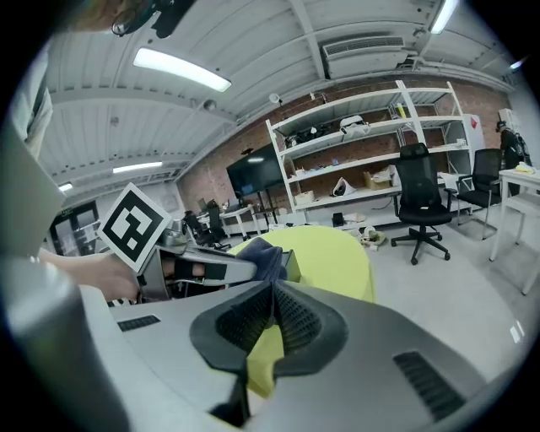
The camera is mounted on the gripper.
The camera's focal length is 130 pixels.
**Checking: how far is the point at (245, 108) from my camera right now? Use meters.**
Approximately 2.336 meters.

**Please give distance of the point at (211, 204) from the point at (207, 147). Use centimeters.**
That's roughly 183.6 centimeters.

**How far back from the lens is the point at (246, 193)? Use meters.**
I'd estimate 2.586 meters.

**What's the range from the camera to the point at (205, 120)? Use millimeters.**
I'd estimate 2240 millimeters.

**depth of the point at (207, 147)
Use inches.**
The depth is 122.2 inches.

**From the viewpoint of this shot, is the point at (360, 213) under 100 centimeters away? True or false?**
false

